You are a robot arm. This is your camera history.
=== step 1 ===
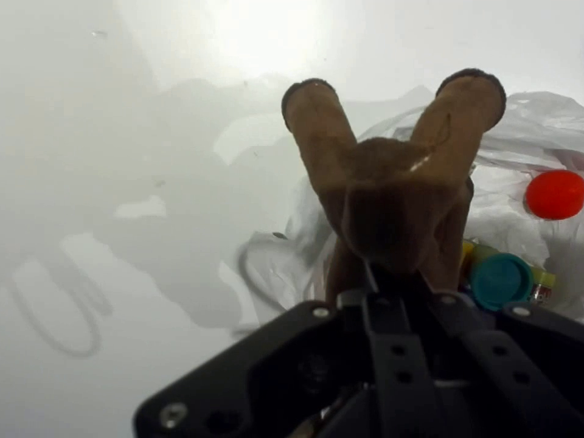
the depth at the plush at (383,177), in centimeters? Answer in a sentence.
The plush at (383,177) appears at a camera distance of 13 cm.
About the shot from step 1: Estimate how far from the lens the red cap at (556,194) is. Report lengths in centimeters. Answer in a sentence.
The depth of the red cap at (556,194) is 36 cm.
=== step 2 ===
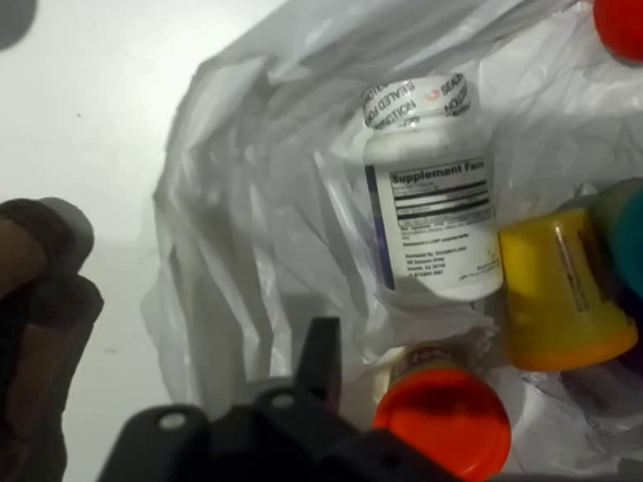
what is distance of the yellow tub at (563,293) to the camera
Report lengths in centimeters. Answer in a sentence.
From the viewpoint of this photo, the yellow tub at (563,293) is 22 cm away.
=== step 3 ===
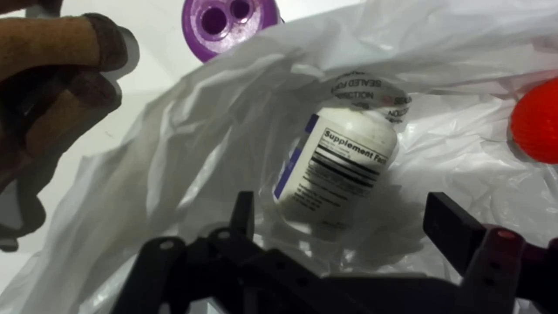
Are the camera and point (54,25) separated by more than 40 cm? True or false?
False.
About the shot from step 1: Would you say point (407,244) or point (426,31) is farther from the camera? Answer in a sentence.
Of point (407,244) and point (426,31), the one farther from the camera is point (426,31).
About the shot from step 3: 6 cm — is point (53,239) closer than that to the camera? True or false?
False.
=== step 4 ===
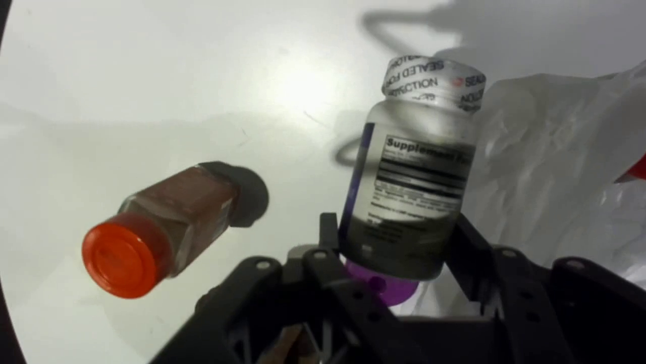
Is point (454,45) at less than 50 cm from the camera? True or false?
True.
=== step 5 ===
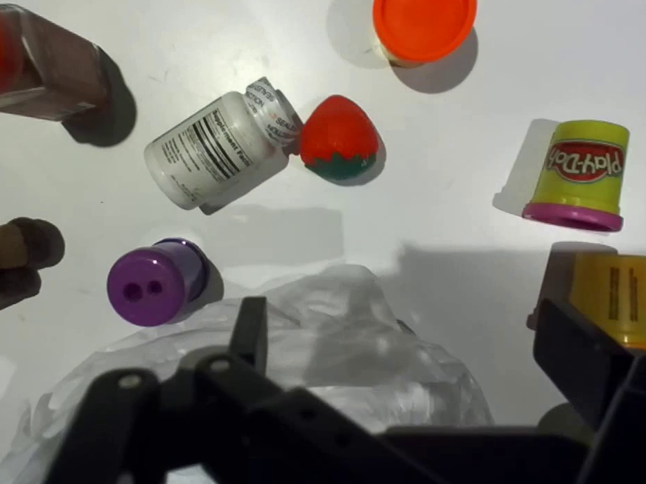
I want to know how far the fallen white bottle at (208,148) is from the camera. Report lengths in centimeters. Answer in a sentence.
In camera coordinates, the fallen white bottle at (208,148) has a depth of 27 cm.
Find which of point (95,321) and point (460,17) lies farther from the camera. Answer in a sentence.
Out of point (95,321) and point (460,17), the one further from the camera is point (95,321).
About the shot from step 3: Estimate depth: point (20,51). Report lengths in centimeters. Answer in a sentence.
Relative to the camera, point (20,51) sits at a depth of 16 cm.
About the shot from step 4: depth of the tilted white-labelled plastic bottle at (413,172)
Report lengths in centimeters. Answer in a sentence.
The depth of the tilted white-labelled plastic bottle at (413,172) is 14 cm.
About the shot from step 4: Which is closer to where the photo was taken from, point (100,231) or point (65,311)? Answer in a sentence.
For point (100,231) versus point (65,311), closer to the camera is point (100,231).
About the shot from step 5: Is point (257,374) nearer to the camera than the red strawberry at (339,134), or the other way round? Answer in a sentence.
Measured from the camera, the closer of the red strawberry at (339,134) and point (257,374) is point (257,374).
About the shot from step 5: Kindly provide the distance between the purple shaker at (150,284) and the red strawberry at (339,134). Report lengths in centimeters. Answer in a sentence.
As the crow flies, the purple shaker at (150,284) to the red strawberry at (339,134) is 13 cm.
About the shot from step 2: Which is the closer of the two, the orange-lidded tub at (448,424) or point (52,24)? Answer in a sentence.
When the orange-lidded tub at (448,424) and point (52,24) are compared by distance to the camera, the closer is the orange-lidded tub at (448,424).
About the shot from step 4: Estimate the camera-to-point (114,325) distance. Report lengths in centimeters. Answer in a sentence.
Point (114,325) is at a depth of 36 cm.
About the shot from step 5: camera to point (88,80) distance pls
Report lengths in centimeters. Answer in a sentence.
Relative to the camera, point (88,80) sits at a depth of 29 cm.
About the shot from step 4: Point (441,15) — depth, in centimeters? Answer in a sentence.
The distance between the lens and point (441,15) is 22 cm.
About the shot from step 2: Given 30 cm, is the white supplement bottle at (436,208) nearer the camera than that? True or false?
True.
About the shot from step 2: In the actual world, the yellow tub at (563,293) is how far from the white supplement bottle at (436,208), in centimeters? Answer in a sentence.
From the yellow tub at (563,293) to the white supplement bottle at (436,208) it is 6 cm.
